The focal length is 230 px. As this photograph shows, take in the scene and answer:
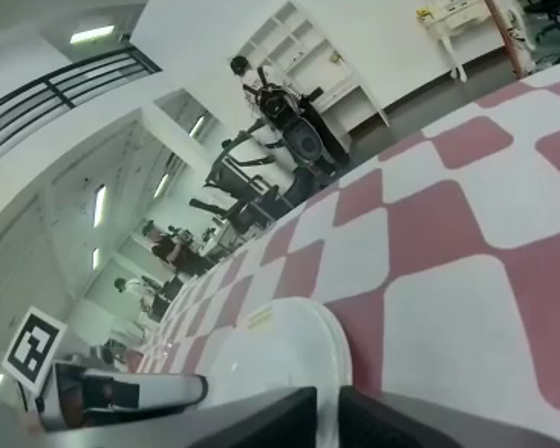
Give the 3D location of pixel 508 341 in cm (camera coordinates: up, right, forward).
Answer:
(-4.6, 9.5, 5.9)

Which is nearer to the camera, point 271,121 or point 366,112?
point 271,121

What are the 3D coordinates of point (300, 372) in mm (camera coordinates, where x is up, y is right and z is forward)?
(-92, 10, 125)

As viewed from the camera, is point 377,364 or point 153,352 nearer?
point 377,364

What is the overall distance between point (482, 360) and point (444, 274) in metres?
0.06

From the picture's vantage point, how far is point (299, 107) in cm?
236.4

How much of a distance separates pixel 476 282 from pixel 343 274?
4.10 inches

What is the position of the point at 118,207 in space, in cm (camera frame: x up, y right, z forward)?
(50.4, -368.3, 502.9)

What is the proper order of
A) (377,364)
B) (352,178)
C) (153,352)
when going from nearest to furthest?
1. (377,364)
2. (352,178)
3. (153,352)

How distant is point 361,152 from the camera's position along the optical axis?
2581 millimetres

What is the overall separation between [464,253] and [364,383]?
0.10m

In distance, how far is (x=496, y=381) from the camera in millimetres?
52

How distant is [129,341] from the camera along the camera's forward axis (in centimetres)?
41.1

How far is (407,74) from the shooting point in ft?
8.23

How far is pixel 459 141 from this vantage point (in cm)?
18.1

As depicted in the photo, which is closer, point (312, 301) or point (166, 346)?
point (312, 301)

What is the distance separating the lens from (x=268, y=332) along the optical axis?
165 millimetres

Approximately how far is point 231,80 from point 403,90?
2.34 m

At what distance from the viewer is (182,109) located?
15.238ft

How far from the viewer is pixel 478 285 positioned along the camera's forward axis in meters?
0.09

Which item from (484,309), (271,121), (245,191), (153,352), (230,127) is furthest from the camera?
(230,127)

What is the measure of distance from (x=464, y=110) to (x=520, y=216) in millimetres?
193

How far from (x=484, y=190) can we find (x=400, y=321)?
0.11m
